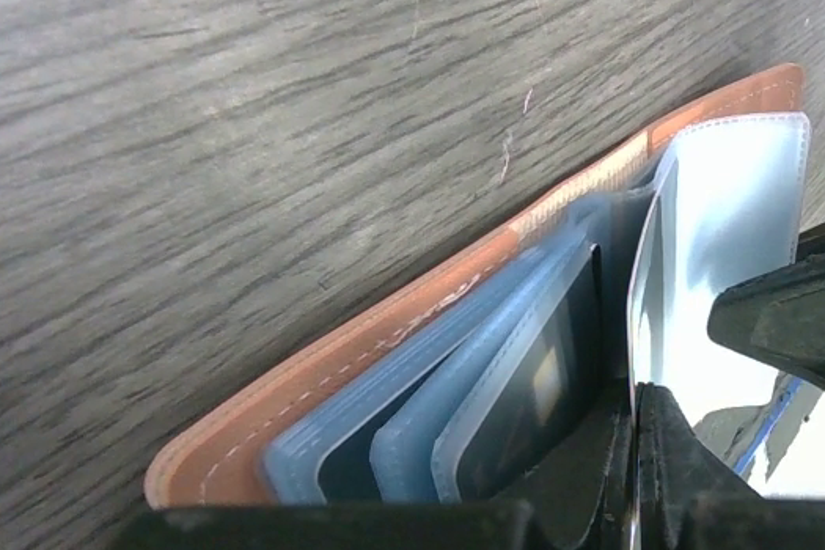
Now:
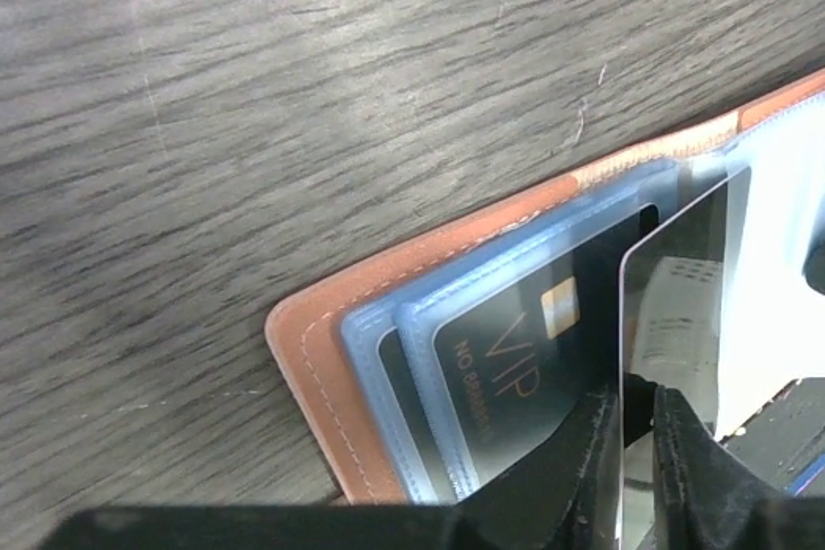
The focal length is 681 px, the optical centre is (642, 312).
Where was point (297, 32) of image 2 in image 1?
[151, 63]
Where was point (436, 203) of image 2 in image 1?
[345, 270]
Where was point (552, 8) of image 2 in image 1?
[472, 26]
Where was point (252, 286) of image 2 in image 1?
[103, 412]
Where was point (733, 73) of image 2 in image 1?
[654, 93]
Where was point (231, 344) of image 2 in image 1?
[76, 494]
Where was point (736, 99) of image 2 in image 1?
[653, 119]
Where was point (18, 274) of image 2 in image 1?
out of view
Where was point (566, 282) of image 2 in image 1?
moved
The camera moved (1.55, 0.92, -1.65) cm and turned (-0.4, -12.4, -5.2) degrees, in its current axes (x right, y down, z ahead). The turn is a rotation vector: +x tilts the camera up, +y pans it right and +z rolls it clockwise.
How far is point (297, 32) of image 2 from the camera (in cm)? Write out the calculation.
In image 1: (151, 63)
Lens distortion: small
Corrected for the turn = (151, 63) rotated by (0.4, 12.4, 5.2) degrees = (367, 54)
Disparity in x = 367 - 297 = 70 px
Pixels from centre = 367 - 642 = -275 px
Depth = (focal length * move right - pixels from centre * move ahead) / disparity = (681 * 1.55 - (-275) * (-1.65)) / 70 = (1055.55 - 453.75) / 70 = 601.8 / 70 = 8.6 cm
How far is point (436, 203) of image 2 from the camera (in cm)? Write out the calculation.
In image 1: (345, 270)
Lens distortion: small
Corrected for the turn = (345, 270) rotated by (0.4, 12.4, 5.2) degrees = (512, 250)
Disparity in x = 512 - 436 = 76 px
Pixels from centre = 512 - 642 = -130 px
Depth = (focal length * move right - pixels from centre * move ahead) / disparity = (681 * 1.55 - (-130) * (-1.65)) / 76 = (1055.55 - 214.5) / 76 = 841.05 / 76 = 11.1 cm
